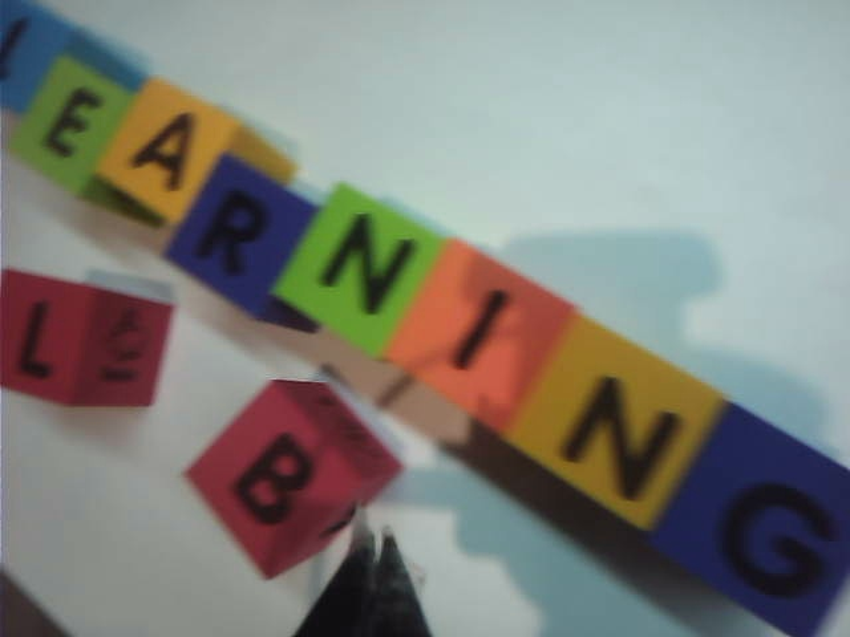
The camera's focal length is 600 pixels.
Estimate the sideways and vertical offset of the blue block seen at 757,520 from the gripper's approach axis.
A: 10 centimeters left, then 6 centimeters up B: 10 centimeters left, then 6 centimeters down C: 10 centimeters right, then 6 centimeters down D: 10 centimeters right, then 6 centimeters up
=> C
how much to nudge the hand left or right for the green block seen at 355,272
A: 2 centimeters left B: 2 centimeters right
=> A
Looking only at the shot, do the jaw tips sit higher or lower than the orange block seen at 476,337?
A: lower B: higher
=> A
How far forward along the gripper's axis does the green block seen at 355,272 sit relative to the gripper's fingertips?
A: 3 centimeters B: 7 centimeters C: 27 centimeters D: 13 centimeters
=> D
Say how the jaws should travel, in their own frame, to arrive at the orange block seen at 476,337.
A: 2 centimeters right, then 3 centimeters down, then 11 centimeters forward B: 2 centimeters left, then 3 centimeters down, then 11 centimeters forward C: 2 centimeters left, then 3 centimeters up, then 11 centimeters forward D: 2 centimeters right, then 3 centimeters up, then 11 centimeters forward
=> A
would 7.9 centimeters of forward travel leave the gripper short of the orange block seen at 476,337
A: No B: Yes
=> B
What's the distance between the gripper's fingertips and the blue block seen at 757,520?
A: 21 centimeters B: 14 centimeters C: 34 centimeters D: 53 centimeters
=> B
